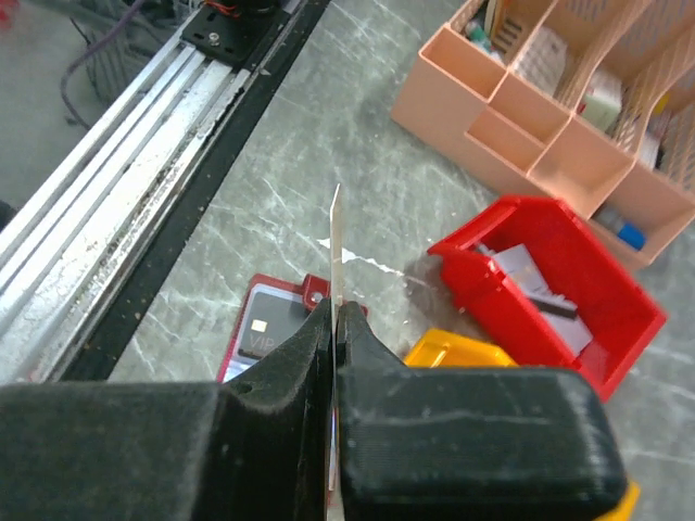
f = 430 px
Could you estimate how far the tucked card seen at (258, 334) is from the camera (millimetres)? Roughly is fine. Just the number. 337
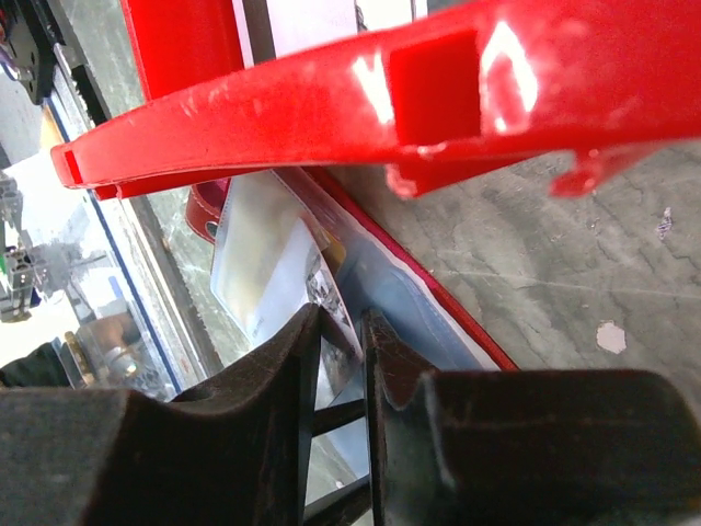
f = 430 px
Could you estimate how far the holder seen at (416, 301) is from the camera (millimetres)? Roughly is fine. Just the number. 134
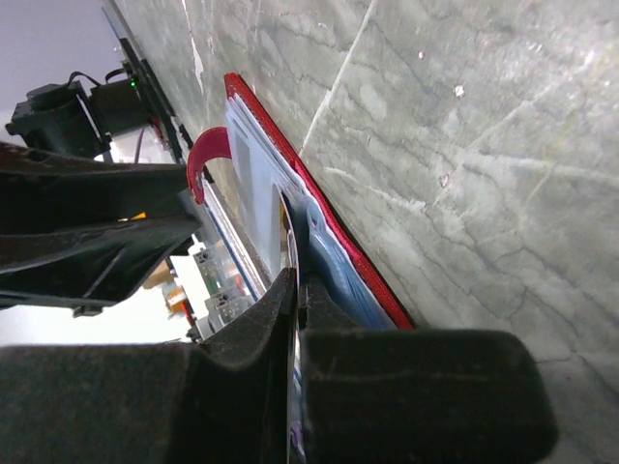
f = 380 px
Could you estimate how far the surface at (59, 282) is from the camera (millimetres)? Roughly is fine. Just the number. 201
